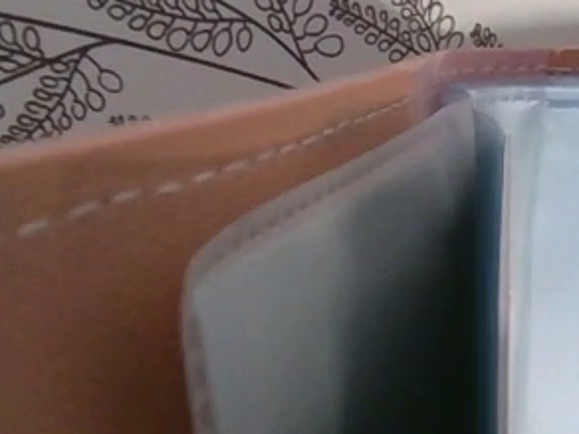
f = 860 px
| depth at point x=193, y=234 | 84mm |
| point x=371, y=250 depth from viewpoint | 91mm |
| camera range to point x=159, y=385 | 84mm |
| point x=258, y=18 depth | 94mm |
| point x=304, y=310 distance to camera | 87mm |
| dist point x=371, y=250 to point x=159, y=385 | 25mm |
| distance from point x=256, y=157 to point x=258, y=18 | 16mm |
